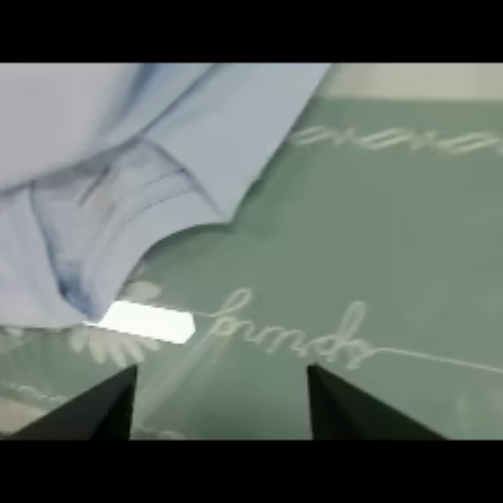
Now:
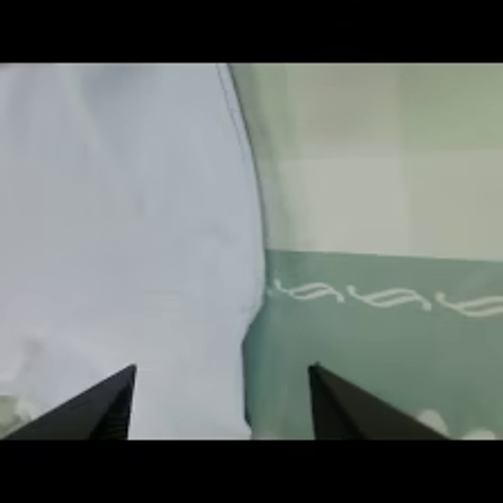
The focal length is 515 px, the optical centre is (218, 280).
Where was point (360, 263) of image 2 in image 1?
out of view
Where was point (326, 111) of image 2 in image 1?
out of view
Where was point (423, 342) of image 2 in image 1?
out of view
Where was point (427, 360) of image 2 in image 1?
out of view
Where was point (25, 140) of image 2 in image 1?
out of view
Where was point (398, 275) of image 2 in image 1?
out of view
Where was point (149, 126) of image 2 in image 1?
out of view
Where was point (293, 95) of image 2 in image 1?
out of view
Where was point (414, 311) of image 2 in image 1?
out of view
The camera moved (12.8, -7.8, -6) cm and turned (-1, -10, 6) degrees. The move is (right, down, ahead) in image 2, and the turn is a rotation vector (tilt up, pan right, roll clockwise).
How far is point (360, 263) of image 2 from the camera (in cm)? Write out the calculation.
Same point in image 1: out of view, so can't triangulate
Depth by eye ≈ 20.6 cm
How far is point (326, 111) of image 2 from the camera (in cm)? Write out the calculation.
Same point in image 1: out of view, so can't triangulate
Depth by eye ≈ 18.4 cm
